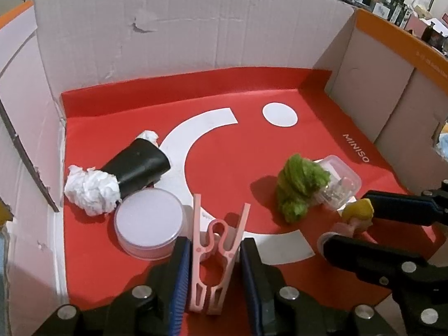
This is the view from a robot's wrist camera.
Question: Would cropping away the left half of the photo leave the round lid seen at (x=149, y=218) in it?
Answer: No

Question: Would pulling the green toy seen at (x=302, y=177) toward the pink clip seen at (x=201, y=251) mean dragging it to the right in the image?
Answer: No

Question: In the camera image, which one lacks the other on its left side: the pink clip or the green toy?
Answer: The pink clip

